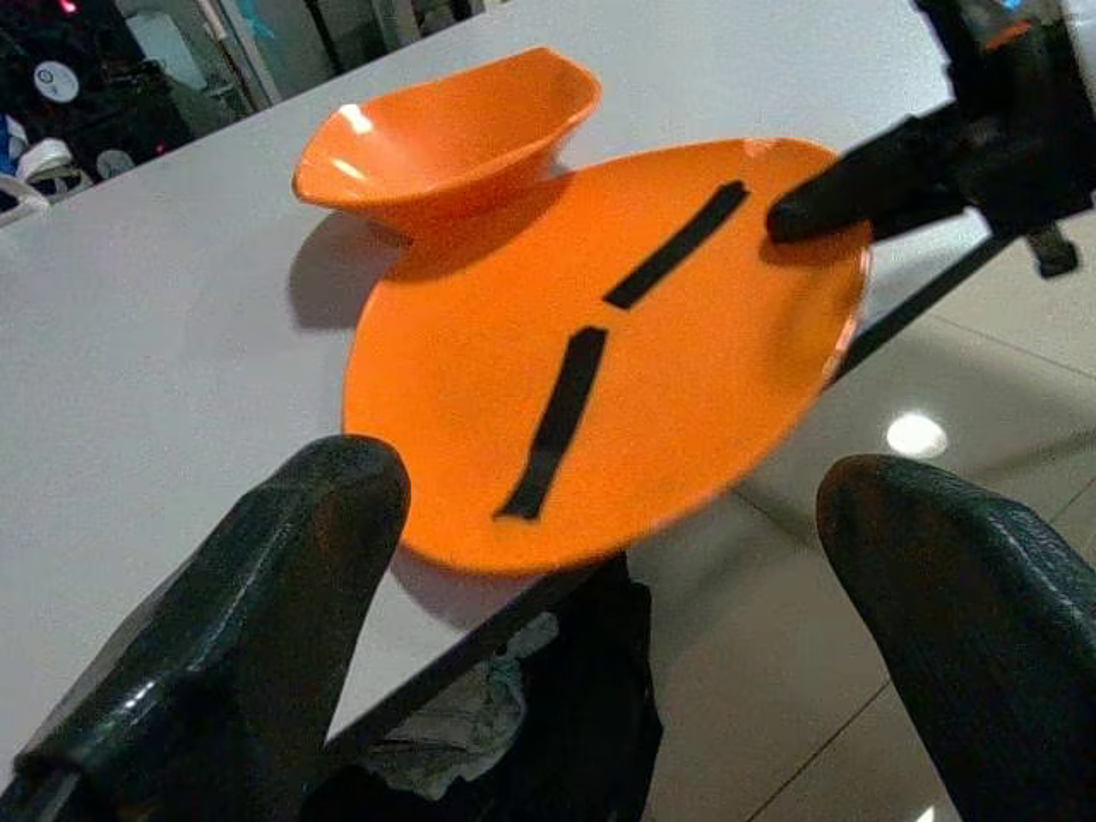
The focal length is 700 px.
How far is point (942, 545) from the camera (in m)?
0.074
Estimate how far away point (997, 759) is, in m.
0.067
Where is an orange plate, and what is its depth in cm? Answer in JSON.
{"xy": [721, 358], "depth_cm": 25.2}
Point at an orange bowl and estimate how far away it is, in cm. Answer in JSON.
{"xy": [423, 154], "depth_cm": 45.7}
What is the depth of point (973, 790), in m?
0.070
